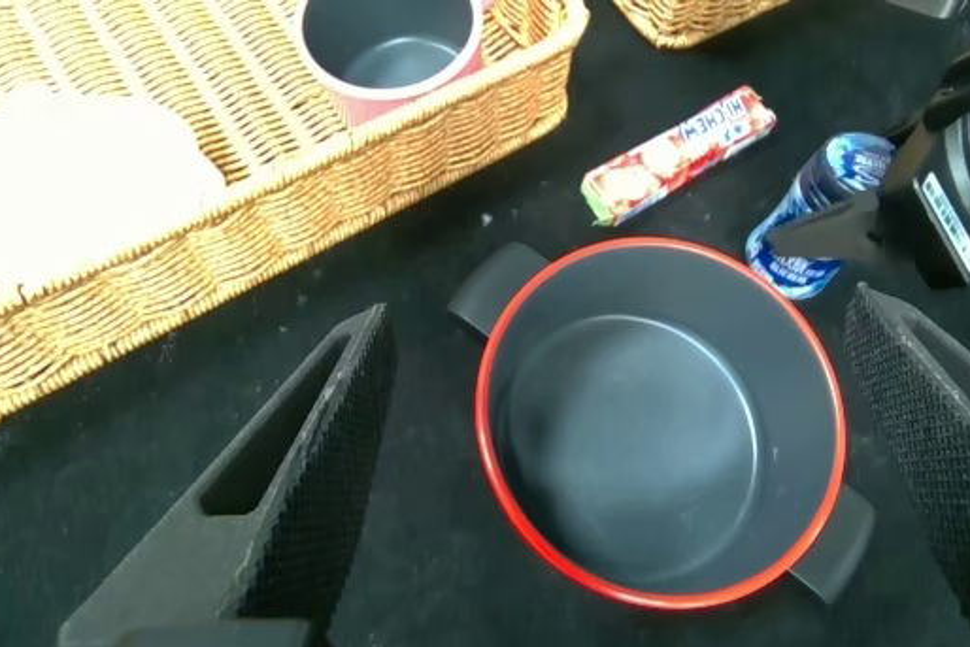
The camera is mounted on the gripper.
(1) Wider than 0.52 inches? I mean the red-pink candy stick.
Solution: Yes.
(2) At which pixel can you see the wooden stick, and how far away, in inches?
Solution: I don't see the wooden stick anywhere in the frame.
